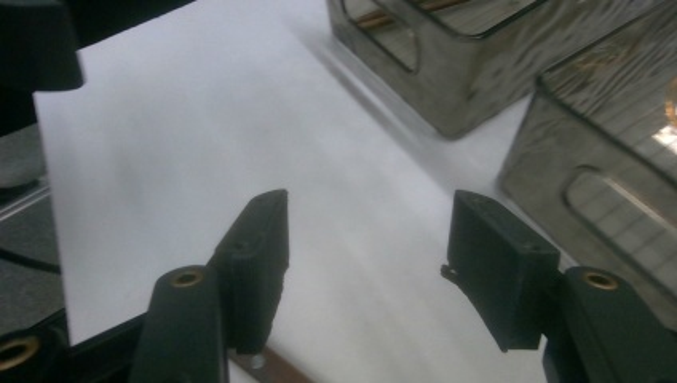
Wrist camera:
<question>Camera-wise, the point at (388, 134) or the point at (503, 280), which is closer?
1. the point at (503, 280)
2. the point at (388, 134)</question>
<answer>1. the point at (503, 280)</answer>
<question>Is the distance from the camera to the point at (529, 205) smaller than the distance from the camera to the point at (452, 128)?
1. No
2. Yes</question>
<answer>2. Yes</answer>
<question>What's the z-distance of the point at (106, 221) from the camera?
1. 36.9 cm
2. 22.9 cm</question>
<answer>2. 22.9 cm</answer>
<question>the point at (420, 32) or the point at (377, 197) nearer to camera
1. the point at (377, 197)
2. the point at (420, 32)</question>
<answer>2. the point at (420, 32)</answer>
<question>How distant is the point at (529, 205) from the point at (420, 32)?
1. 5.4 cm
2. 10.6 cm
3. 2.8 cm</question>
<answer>2. 10.6 cm</answer>
